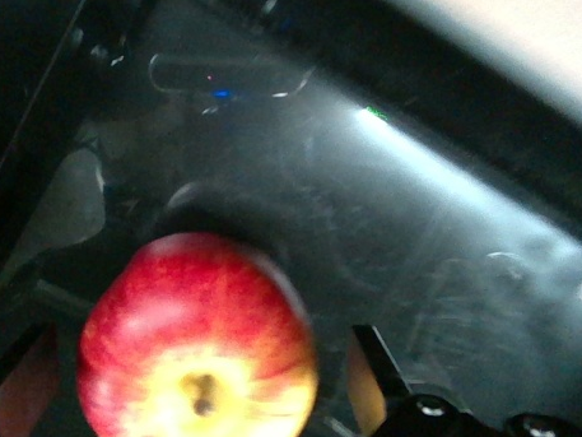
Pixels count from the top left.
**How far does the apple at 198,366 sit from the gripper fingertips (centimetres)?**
approx 3.5 cm

